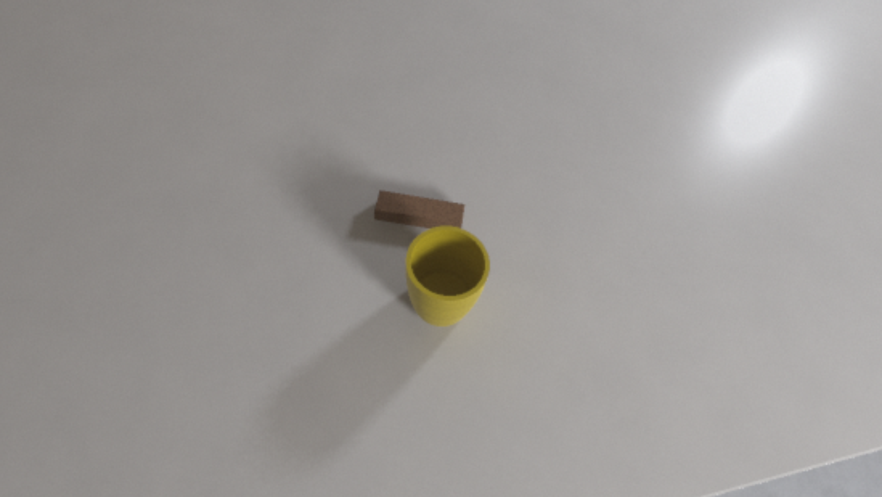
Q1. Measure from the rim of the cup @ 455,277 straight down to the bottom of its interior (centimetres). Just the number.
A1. 6.7

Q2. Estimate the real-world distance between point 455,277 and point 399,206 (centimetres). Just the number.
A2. 9.2

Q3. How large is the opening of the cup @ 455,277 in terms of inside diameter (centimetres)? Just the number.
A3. 6.3

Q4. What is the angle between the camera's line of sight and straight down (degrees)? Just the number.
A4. 30

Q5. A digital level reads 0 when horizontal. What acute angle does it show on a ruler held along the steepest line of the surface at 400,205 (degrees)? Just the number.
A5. 2

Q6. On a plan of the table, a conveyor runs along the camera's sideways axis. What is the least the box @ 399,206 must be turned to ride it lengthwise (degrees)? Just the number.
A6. 8

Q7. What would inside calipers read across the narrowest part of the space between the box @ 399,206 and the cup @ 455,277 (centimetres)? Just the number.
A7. 4.5

